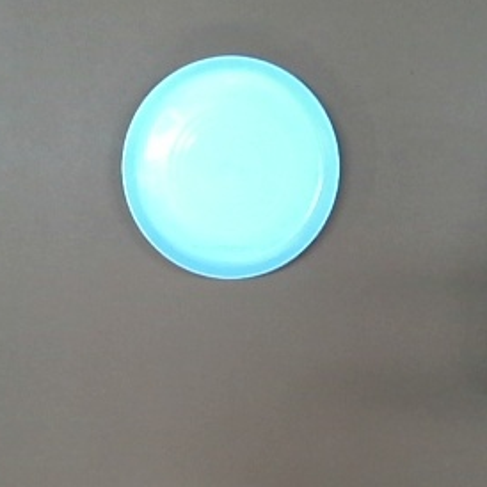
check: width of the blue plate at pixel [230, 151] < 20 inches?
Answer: Yes.
